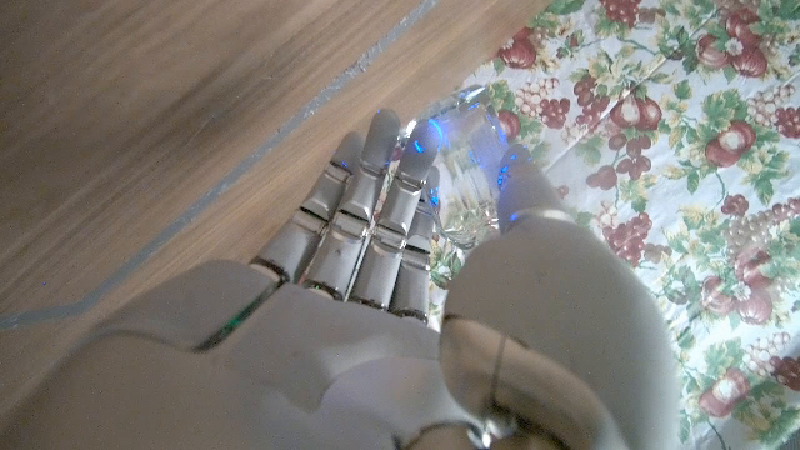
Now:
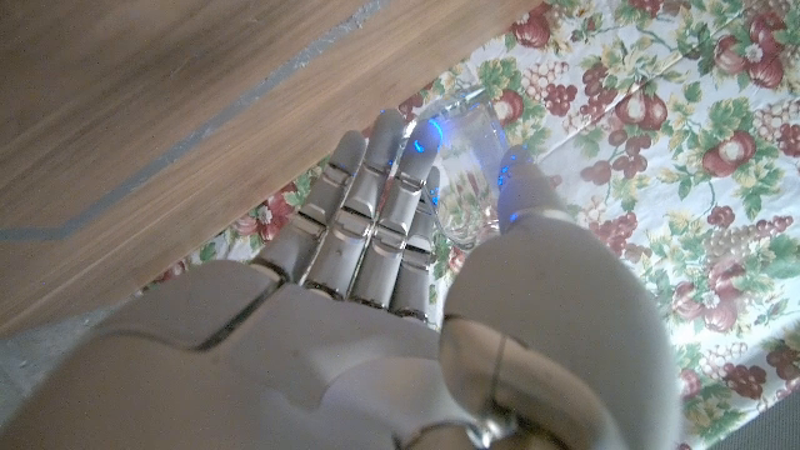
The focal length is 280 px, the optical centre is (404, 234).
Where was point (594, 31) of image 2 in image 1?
[577, 47]
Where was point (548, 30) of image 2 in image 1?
[533, 51]
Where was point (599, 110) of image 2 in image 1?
[595, 118]
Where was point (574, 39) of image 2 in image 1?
[560, 56]
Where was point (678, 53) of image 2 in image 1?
[661, 56]
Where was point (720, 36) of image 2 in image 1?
[699, 36]
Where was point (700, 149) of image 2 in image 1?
[700, 142]
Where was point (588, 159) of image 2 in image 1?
[591, 166]
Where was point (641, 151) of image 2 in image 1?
[643, 152]
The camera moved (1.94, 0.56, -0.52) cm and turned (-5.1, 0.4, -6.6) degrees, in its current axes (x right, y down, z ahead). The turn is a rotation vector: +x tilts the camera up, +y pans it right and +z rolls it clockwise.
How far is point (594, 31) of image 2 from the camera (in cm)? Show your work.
Same point in image 1: (577, 47)
Lens distortion: small, but non-square pixels can throw off triangulation
Depth by eye ≈ 51.2 cm
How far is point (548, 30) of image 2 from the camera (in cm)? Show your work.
Same point in image 1: (533, 51)
Lens distortion: small, but non-square pixels can throw off triangulation
Depth by eye ≈ 51.3 cm
